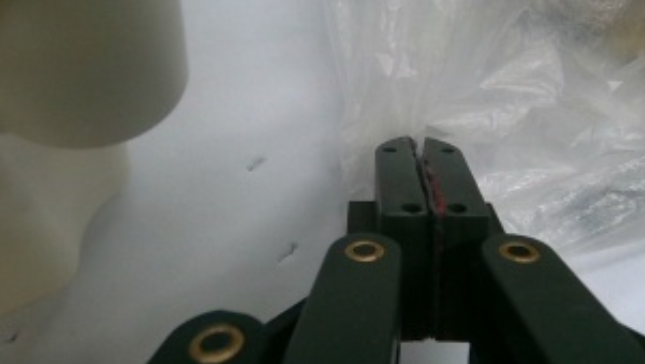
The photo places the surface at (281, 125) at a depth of 5 inches.
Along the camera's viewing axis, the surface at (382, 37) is 4 inches out.
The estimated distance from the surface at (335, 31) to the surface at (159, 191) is 2 inches.
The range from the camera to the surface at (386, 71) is 4 inches.
